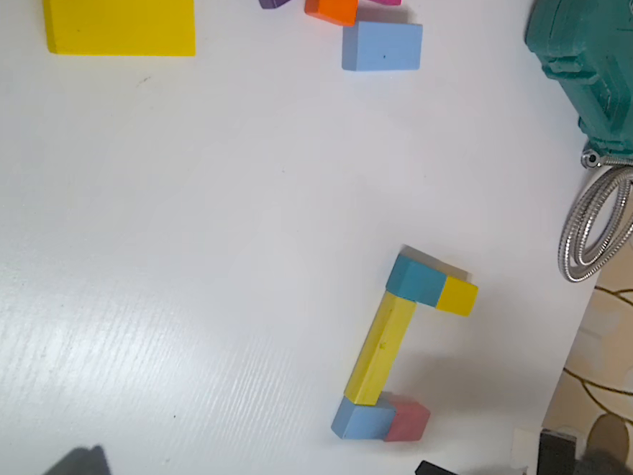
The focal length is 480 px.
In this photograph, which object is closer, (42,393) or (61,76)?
(61,76)

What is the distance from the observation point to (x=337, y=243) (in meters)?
0.345

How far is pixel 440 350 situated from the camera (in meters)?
0.480

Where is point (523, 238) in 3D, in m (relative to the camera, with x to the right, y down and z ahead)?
(0.228, 0.000, 0.518)

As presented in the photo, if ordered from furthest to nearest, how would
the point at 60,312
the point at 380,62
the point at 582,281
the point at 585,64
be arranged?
the point at 582,281 > the point at 585,64 > the point at 380,62 > the point at 60,312

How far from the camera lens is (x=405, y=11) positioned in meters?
0.317

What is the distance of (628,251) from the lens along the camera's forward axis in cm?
75.0

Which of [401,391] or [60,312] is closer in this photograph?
[60,312]

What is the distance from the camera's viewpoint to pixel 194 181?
264 mm

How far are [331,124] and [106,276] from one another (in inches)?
6.11

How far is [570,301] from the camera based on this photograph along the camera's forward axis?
65.9cm

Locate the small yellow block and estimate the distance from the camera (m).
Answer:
(458, 296), 0.442 m

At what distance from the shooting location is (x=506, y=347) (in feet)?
1.863

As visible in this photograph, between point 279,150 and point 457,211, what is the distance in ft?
0.669

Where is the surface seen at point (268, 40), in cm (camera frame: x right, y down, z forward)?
(-2.6, -10.3, 26.4)

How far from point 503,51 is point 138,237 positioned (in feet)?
1.072

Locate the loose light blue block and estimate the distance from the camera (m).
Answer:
[382, 46], 0.297 m

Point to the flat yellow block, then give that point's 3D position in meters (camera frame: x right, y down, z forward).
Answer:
[119,14], at (-0.084, -0.090, 0.204)

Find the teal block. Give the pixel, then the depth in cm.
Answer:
(414, 278), 39.4 cm

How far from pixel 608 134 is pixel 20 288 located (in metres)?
0.537

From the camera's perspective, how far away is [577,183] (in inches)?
22.19
